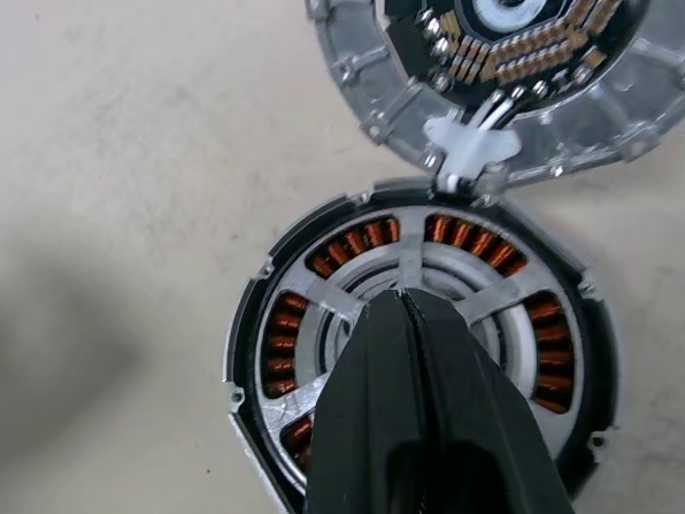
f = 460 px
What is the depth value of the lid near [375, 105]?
Roughly 12.0 cm from the viewpoint.
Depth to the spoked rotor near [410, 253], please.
It's about 11.8 cm away.
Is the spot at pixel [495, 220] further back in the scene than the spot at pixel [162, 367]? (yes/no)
No
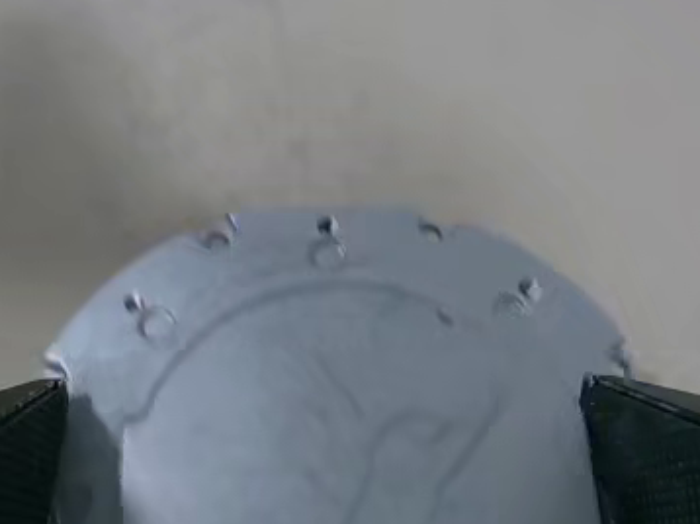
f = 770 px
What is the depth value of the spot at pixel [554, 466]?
Roughly 9.4 cm from the viewpoint.
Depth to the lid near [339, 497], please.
It's about 8.7 cm away.
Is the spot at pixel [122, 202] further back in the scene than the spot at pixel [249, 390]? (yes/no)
Yes
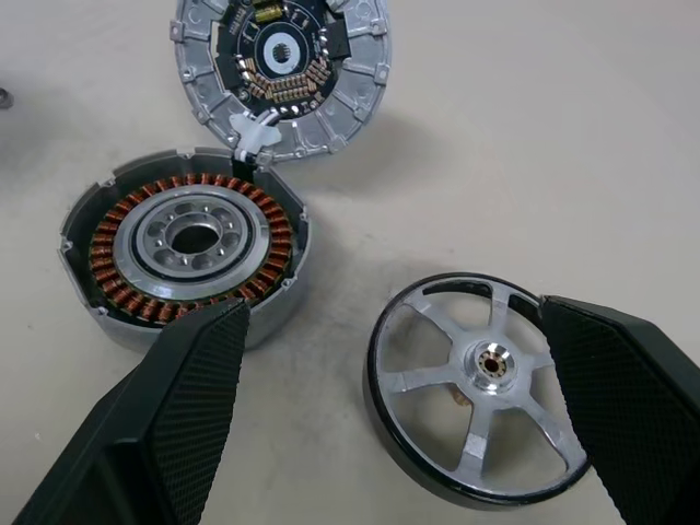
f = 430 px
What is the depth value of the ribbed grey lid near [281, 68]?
Roughly 18.5 cm from the viewpoint.
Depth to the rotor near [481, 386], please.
It's about 14.5 cm away.
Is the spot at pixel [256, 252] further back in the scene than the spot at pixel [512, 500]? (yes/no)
Yes
